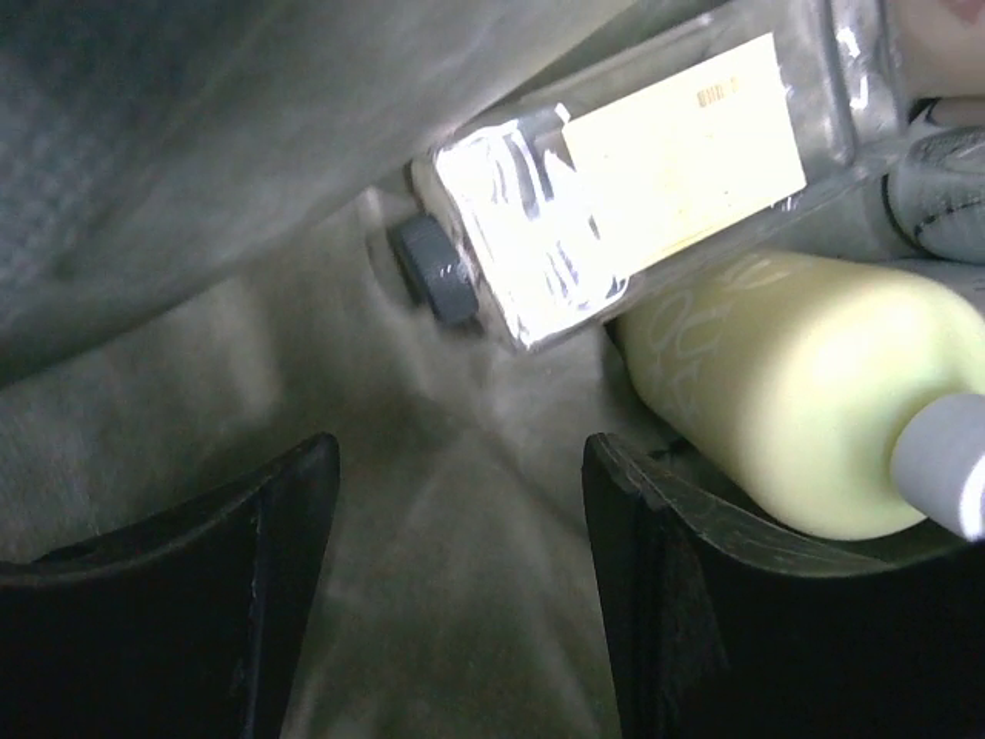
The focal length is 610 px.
How far do the fingertips need to slide left or right to match up with the pale yellow bottle @ <825, 377>? 90 millimeters to the right
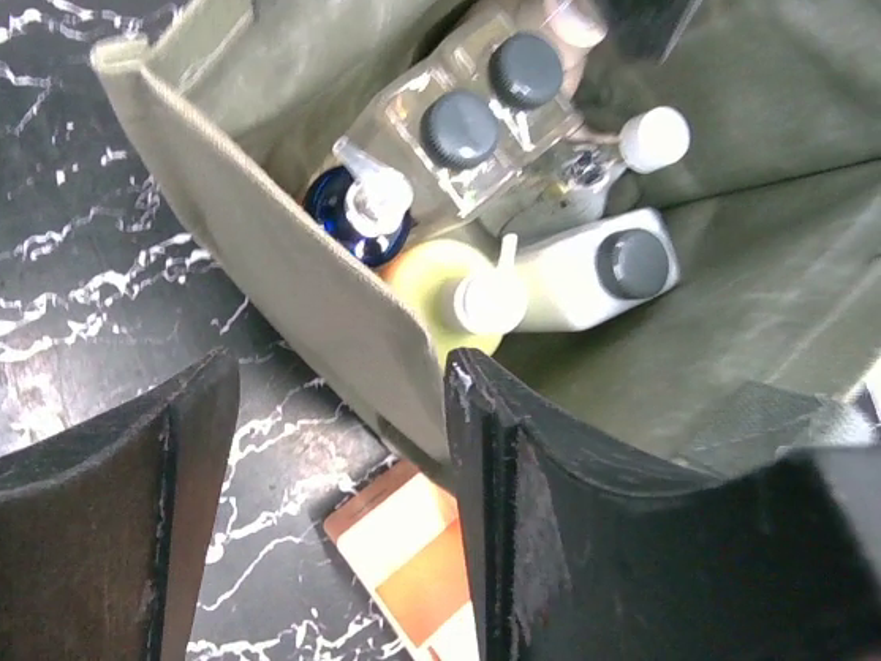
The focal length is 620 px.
How far do the fingertips need to slide left or right to match up with the white bottle @ <587, 274>? 116 millimeters to the right
